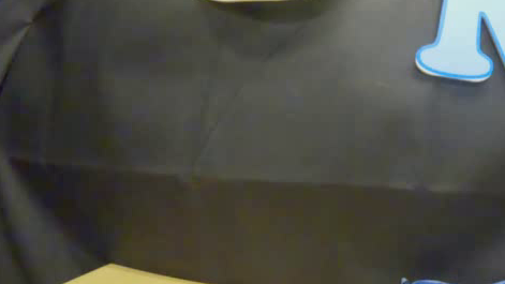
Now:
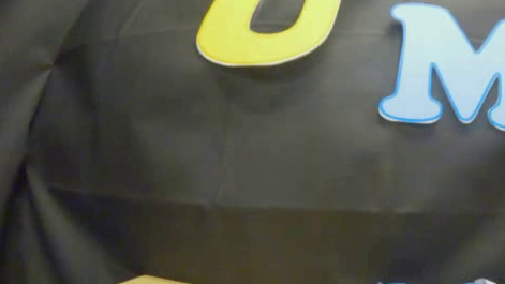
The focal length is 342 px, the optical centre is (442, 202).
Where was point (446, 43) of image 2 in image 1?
out of view
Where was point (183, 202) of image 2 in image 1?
[155, 171]
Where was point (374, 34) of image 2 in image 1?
out of view
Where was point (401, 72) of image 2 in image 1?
[444, 19]
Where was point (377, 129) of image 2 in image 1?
[412, 84]
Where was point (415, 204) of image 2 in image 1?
[454, 181]
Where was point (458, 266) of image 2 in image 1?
[498, 259]
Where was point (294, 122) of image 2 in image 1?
[304, 70]
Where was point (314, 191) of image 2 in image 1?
[326, 159]
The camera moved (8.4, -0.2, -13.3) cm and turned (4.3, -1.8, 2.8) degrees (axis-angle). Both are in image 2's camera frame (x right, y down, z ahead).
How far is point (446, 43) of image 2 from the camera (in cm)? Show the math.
In image 1: out of view, so can't triangulate
Estimated depth: about 67.1 cm
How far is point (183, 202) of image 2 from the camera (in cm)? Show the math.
In image 1: (155, 171)
Lens distortion: too large to triangulate
Estimated depth: about 51.5 cm
